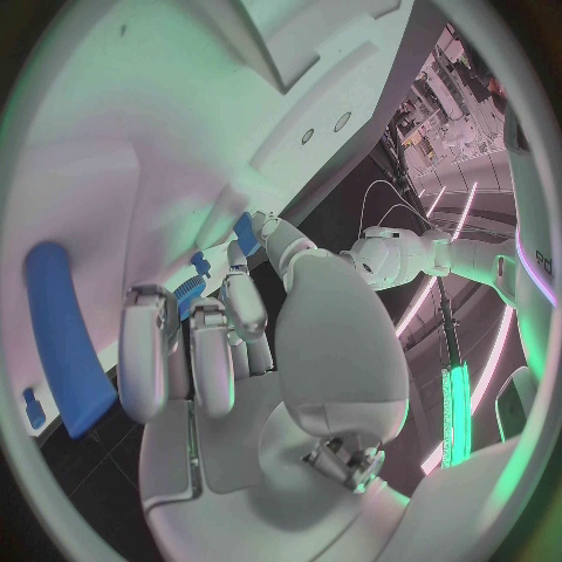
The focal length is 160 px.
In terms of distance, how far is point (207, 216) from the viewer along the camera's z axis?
0.340 feet

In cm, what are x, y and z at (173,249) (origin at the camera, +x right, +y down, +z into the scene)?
(-7.4, -1.8, 9.9)

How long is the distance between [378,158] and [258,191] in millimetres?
671

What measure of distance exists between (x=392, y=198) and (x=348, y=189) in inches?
7.81

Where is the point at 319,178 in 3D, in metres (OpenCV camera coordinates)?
(0.079, -0.150, 0.260)

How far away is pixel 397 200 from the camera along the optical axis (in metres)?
0.510

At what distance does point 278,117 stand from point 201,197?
0.060 m

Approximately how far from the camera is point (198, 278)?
17.2cm

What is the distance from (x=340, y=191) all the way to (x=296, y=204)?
391mm

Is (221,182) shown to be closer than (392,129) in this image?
Yes

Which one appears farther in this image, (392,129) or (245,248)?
(392,129)

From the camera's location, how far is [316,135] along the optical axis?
0.346 ft

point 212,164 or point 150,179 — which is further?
point 212,164

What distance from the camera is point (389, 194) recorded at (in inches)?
20.48

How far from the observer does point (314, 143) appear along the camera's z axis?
11.5 cm

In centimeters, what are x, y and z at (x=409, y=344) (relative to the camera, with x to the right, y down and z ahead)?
(274.2, 107.2, 245.4)

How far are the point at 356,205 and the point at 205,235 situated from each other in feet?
2.147

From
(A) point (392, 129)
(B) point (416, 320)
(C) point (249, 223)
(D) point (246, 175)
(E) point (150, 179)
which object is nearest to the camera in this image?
(E) point (150, 179)

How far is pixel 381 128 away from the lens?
27.1 cm

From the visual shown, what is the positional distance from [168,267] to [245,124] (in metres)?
0.100

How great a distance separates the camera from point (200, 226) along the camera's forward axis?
10.7 centimetres

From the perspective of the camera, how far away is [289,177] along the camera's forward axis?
145mm

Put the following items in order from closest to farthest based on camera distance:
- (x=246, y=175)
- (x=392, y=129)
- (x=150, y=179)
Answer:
(x=150, y=179) → (x=246, y=175) → (x=392, y=129)
